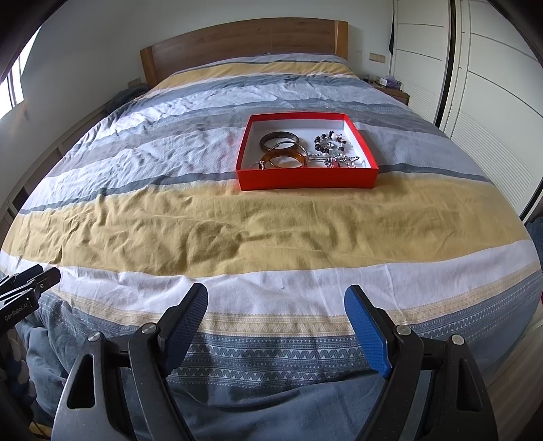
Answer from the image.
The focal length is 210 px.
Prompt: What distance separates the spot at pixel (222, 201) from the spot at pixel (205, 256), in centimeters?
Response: Somewhere around 8.5 cm.

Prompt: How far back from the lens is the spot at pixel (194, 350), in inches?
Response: 6.1 in, roughly.

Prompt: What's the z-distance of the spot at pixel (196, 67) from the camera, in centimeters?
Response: Estimated at 113.2 cm.

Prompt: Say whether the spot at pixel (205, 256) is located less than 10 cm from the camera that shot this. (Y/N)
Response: N.

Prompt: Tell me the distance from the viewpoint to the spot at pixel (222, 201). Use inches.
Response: Around 11.0 in.

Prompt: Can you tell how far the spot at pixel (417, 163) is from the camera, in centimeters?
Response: The camera is 32.2 cm from the spot at pixel (417, 163).

